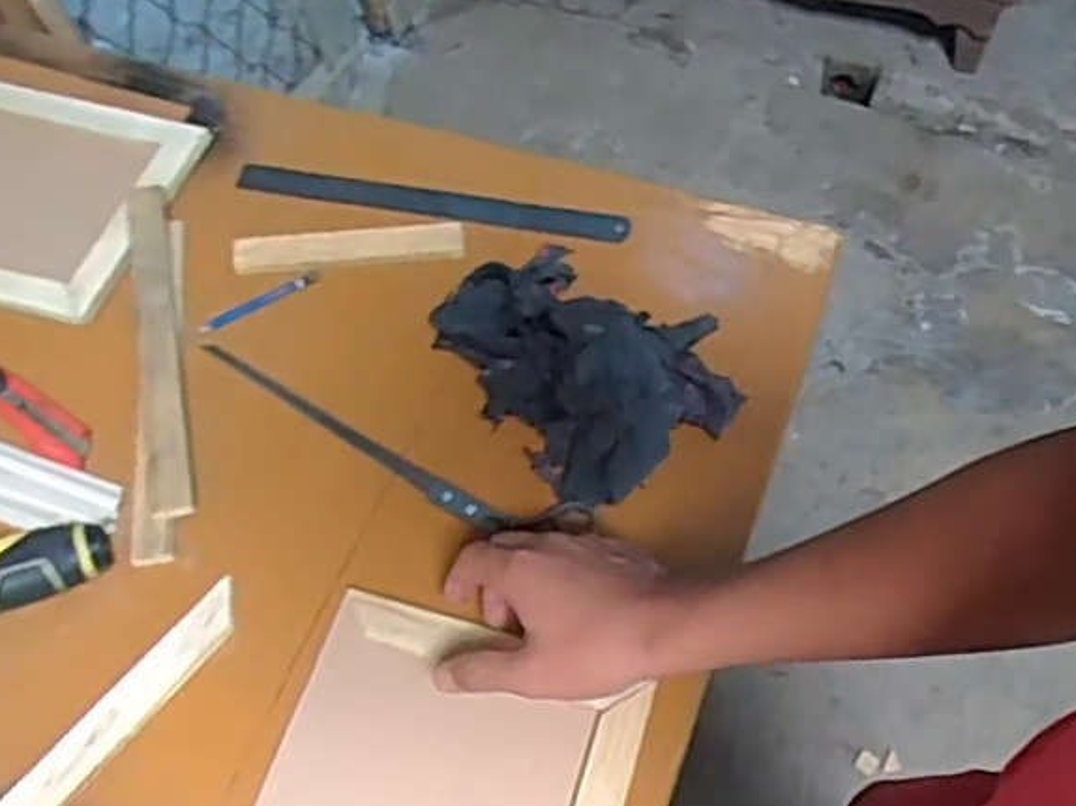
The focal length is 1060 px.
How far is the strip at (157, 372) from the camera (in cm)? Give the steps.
Edges: (149, 187), (170, 518)
Actual size parallel to the image plane ≈ 24.4 cm
Size in pixels = √((170 - 149)² + (518 - 187)²) = 332 px
Distance from the camera = focal length · actual size / size in pixels = 1060 · 24.4 / 332 = 77.9 cm
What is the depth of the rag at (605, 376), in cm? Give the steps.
Edges: (488, 261), (643, 484)
Actual size parallel to the image plane ≈ 19.2 cm
Size in pixels = √((643 - 488)² + (484 - 261)²) = 272 px
Distance from the camera = focal length · actual size / size in pixels = 1060 · 19.2 / 272 = 74.8 cm
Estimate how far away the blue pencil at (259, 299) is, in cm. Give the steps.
Edges: (200, 330), (318, 273)
Actual size parallel to the image plane ≈ 10.0 cm
Size in pixels = √((318 - 200)² + (330 - 273)²) = 131 px
Distance from the camera = focal length · actual size / size in pixels = 1060 · 10.0 / 131 = 80.9 cm
